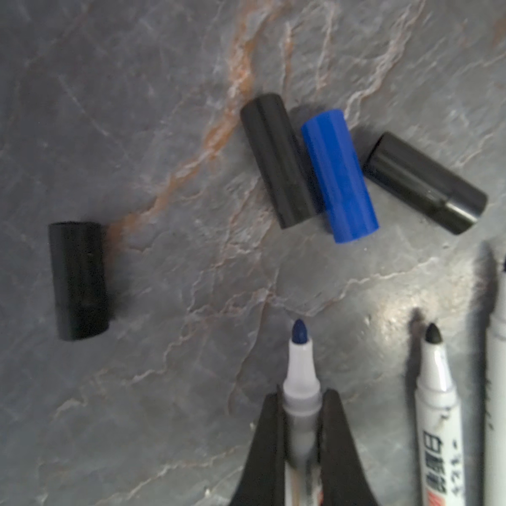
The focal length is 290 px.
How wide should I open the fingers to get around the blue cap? 0.012 m.
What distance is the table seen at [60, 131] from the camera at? 0.091 m.
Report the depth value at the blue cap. 0.080 m.
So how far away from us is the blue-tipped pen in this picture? 0.083 m.
